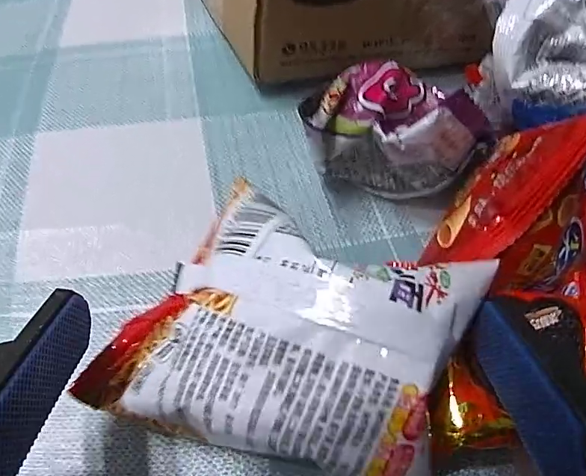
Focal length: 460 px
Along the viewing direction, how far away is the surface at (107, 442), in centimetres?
14.1 cm
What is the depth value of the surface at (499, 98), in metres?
0.203 m
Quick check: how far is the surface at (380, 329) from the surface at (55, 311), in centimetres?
7.9 cm
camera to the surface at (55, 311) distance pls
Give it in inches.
3.8 in
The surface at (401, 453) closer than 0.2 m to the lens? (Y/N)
Y
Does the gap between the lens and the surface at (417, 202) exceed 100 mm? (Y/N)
Y
